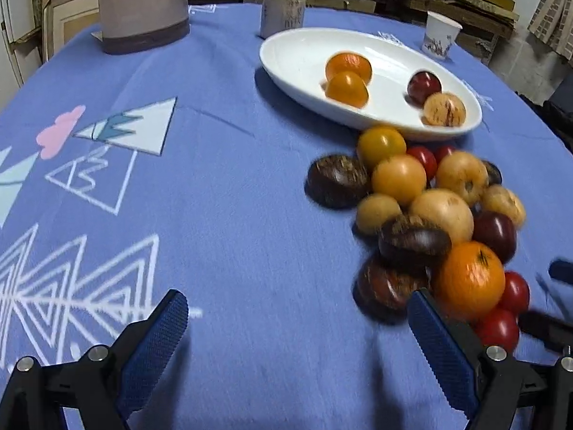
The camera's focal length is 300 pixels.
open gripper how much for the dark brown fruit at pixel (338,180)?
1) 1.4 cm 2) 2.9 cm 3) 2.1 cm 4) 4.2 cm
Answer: 4)
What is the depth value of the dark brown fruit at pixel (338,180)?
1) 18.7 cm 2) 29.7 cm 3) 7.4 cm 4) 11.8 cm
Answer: 1)
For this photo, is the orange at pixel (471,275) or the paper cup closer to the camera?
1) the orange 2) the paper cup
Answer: 1)
